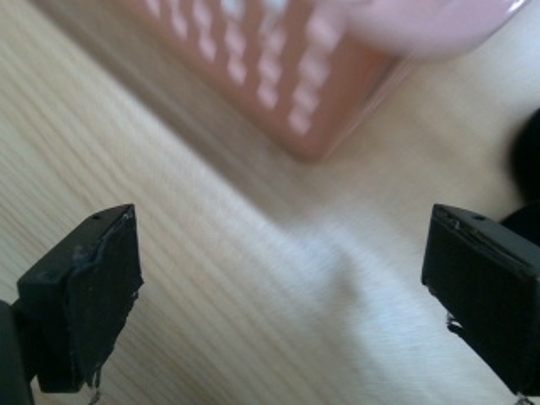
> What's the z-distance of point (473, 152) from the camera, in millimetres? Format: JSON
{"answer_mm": 158}
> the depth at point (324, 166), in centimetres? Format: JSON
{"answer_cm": 15.1}
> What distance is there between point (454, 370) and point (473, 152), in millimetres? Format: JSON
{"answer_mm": 86}
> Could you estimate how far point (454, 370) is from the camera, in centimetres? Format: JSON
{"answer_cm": 13.4}
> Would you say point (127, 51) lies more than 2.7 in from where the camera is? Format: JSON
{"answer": true}
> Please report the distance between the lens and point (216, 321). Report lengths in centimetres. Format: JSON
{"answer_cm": 13.3}
